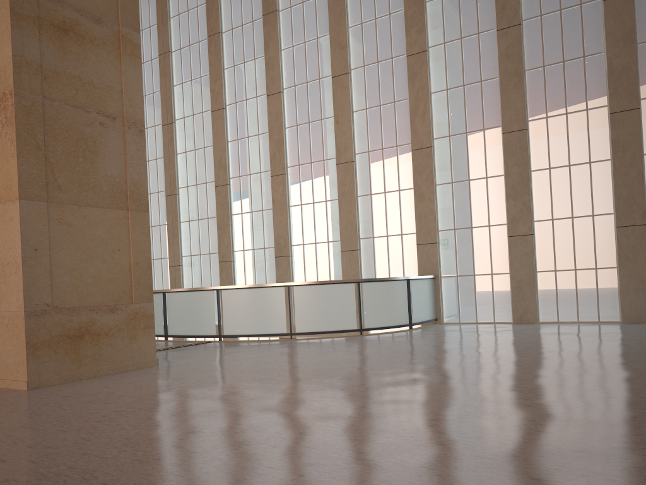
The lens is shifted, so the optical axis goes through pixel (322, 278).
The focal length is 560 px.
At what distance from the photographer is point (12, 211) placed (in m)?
10.4

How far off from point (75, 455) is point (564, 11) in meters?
19.1

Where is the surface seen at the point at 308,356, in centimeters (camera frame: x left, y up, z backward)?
(35, -180, -1302)

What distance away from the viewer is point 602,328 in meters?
15.9

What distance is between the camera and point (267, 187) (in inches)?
965

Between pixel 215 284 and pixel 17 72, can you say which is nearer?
pixel 17 72

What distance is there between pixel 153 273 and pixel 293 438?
945 inches

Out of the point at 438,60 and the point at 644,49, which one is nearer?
the point at 644,49

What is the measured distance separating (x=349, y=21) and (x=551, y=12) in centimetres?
770

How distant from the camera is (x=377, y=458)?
5.26 metres

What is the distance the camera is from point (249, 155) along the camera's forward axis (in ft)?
81.9

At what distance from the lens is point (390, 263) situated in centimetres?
2140

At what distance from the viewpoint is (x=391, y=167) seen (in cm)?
2131

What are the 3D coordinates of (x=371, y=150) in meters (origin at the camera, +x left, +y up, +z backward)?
(-1.90, 4.99, -21.70)

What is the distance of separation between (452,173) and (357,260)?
4.88 m

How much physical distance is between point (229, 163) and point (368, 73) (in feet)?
25.3

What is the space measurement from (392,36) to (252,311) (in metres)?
11.9

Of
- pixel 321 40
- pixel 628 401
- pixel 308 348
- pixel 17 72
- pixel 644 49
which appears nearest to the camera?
pixel 628 401

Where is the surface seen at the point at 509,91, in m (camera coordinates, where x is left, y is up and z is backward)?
(-6.27, 6.29, -18.79)

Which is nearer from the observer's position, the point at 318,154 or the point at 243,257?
the point at 318,154

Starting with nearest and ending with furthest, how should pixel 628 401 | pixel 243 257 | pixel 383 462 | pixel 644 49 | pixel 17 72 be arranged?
pixel 383 462 → pixel 628 401 → pixel 17 72 → pixel 644 49 → pixel 243 257

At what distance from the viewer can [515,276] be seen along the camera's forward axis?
61.7 feet

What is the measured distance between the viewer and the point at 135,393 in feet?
30.8
